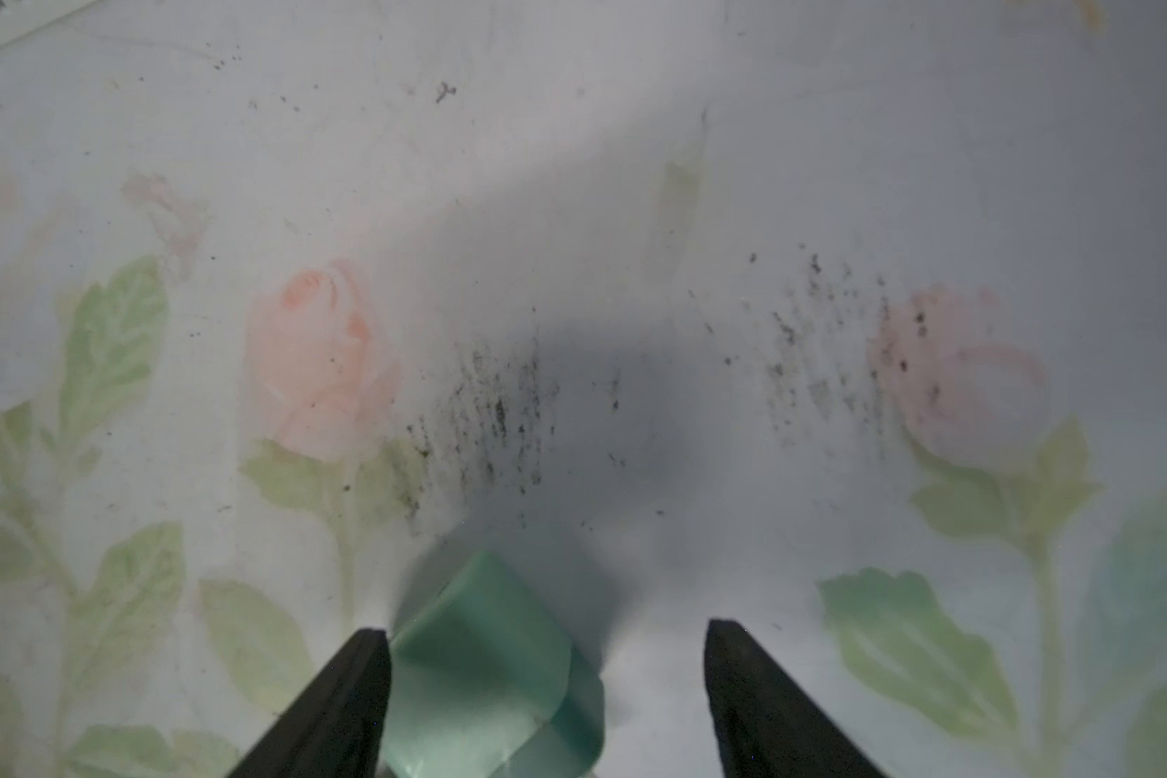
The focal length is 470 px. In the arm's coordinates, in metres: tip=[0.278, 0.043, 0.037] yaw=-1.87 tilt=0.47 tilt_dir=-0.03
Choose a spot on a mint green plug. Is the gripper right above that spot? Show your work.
Mint green plug: pixel (497, 689)
Spot straight below the gripper: (548, 576)
Offset right in the image ~ -0.008 m
Offset up in the image ~ -0.012 m
Image right, in the arm's axes = (cos(yaw), sin(yaw)) = (cos(-1.87), sin(-1.87)) = (-0.295, -0.956)
Image up, in the arm's axes = (-sin(yaw), cos(yaw)) = (0.956, -0.295)
Move = offset right * image right + offset up * image up = -0.008 * (-0.295, -0.956) + (-0.012) * (0.956, -0.295) = (-0.009, 0.011) m
Target = tip + move = (0.278, 0.043) + (-0.009, 0.011) = (0.269, 0.054) m
Length of the move = sqrt((-0.009)**2 + 0.011**2) = 0.014 m
Lined up (within 0.02 m)? 0.014 < 0.02, so yes
